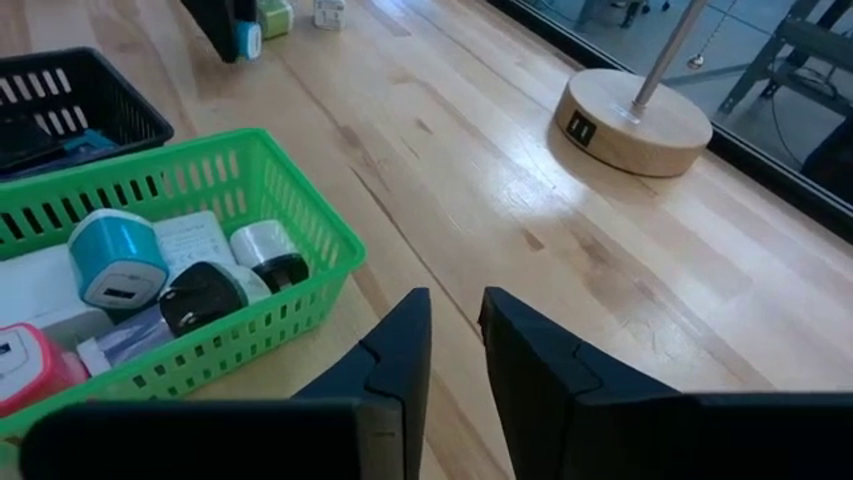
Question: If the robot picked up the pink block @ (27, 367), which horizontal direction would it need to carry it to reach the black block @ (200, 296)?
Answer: right

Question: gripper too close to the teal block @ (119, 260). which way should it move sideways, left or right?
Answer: right

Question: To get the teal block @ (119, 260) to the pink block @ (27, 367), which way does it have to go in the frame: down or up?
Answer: down

